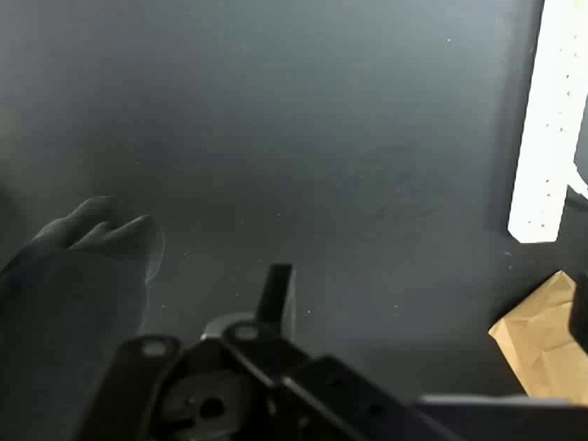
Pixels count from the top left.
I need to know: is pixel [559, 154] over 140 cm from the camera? nope
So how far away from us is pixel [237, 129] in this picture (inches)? 24
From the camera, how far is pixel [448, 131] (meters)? 0.61
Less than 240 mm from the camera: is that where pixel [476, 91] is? nope
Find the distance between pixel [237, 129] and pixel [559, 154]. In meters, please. 0.38
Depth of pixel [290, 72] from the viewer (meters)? 0.57
